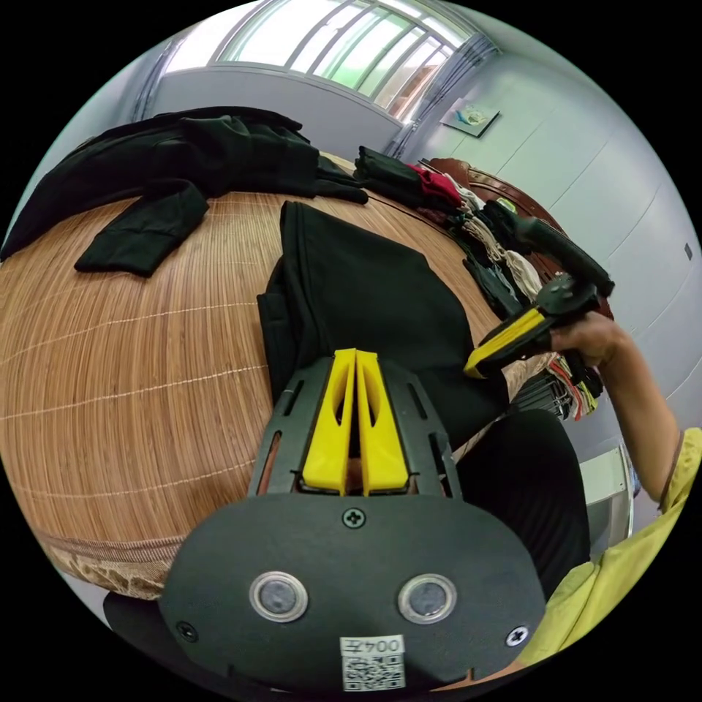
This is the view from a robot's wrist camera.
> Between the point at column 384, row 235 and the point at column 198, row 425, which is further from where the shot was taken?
The point at column 384, row 235 is further away.
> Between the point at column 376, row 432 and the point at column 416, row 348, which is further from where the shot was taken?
The point at column 416, row 348 is further away.
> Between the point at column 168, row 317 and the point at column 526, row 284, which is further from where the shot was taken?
The point at column 526, row 284 is further away.
